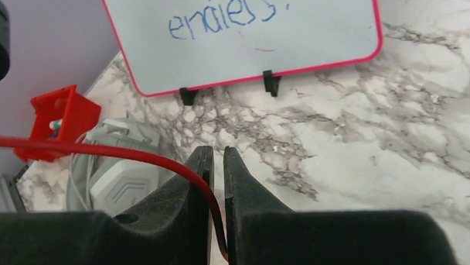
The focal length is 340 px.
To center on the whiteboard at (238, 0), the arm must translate right.
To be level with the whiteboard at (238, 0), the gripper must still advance 0.34m.
